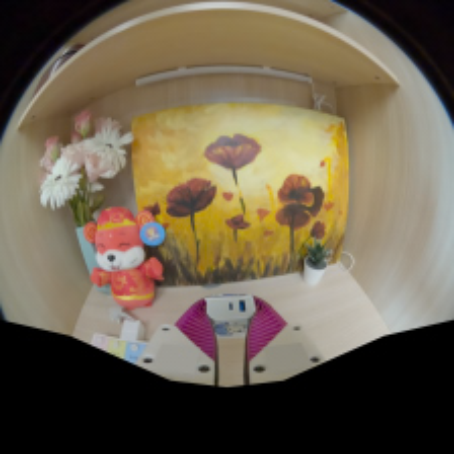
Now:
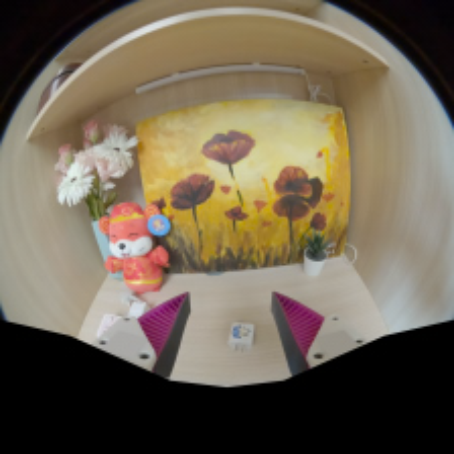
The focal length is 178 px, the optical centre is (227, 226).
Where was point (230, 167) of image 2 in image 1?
[233, 172]
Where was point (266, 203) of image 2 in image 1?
[269, 212]
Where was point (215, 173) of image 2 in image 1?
[218, 178]
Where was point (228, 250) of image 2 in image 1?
[226, 260]
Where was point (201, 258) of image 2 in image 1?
[198, 270]
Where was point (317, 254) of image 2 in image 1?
[318, 262]
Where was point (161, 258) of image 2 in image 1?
[154, 271]
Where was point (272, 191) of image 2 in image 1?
[276, 199]
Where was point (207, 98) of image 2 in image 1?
[211, 97]
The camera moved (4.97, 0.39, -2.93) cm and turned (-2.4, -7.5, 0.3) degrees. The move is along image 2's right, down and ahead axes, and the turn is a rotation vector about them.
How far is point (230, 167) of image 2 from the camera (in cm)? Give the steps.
Match in image 1: (233, 172)
Lens distortion: small
Without the rotation = (233, 172) rotated by (2.4, 7.5, -0.3) degrees = (257, 163)
Shift in x = 257 − 230 = 27 px
Pixels from centre = 257 − 227 = 30 px
Depth = (focal length × move right − pixels from centre × move ahead) ÷ shift = (178 × 4.97 − 30 × (-2.93)) ÷ 27 = (884.66 − (-87.9)) ÷ 27 = 972.56 ÷ 27 = 36.0 cm
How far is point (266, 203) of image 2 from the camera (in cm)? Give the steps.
Match in image 1: (269, 212)
Lens distortion: small
Without the rotation = (269, 212) rotated by (2.4, 7.5, -0.3) degrees = (295, 203)
Shift in x = 295 − 266 = 29 px
Pixels from centre = 295 − 227 = 68 px
Depth = (focal length × move right − pixels from centre × move ahead) ÷ shift = (178 × 4.97 − 68 × (-2.93)) ÷ 29 = (884.66 − (-199.24)) ÷ 29 = 1083.9 ÷ 29 = 37.4 cm
